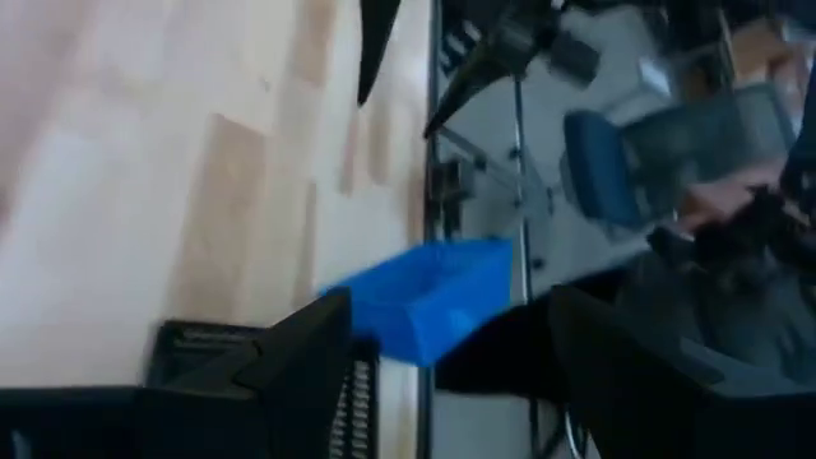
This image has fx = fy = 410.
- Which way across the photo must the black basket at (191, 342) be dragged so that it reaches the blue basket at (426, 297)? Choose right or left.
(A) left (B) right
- B
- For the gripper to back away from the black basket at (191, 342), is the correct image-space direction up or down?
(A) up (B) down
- A
